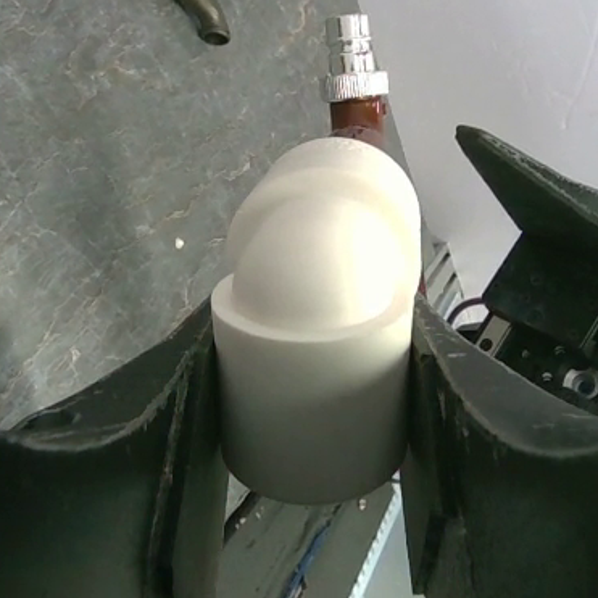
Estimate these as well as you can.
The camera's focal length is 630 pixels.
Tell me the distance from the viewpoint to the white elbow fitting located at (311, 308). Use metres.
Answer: 0.098 metres.
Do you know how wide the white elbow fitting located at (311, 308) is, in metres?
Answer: Around 0.033 metres, I'd say.
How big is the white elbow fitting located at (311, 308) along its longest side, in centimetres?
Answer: It comes to about 6.7 centimetres.
